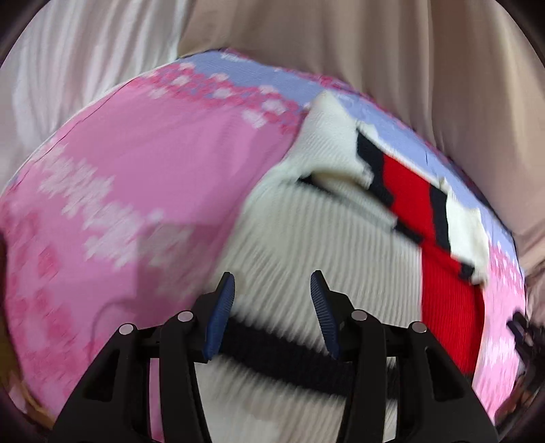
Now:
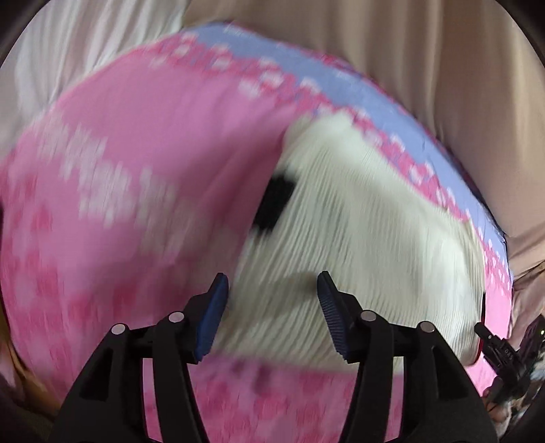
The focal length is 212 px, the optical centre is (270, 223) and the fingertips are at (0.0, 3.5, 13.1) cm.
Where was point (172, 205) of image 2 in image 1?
[185, 245]
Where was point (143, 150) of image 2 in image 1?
[151, 186]
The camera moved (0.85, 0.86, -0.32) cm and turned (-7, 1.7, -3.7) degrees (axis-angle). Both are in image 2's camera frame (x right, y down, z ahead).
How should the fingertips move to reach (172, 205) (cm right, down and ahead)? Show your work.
Match in image 1: (185, 245)
Lens distortion: small
With the camera's turn undone = (185, 245) rotated by (7, -1.7, 3.7) degrees = (178, 213)
Shift in y = 213 - 205 = 8 px, too small to triangulate
Depth ≈ 17.0 cm
Right of the camera ≈ -8.5 cm
Down from the camera ≈ -1.6 cm
From the fingertips = (right, down, depth) - fingertips = (-8.5, -1.6, 17.0) - (0.0, 3.5, 13.1) = (-8.5, -5.1, 3.9) cm
Would closing now pinch that exact spot? no
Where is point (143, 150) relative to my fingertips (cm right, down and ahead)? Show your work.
Match in image 1: (151, 186)
Lens distortion: too large to triangulate
Depth ≈ 18.1 cm
Right of the camera ≈ -13.2 cm
Down from the camera ≈ -7.6 cm
From the fingertips = (right, down, depth) - fingertips = (-13.2, -7.6, 18.1) - (0.0, 3.5, 13.1) = (-13.2, -11.1, 5.0) cm
Would closing now pinch that exact spot? no
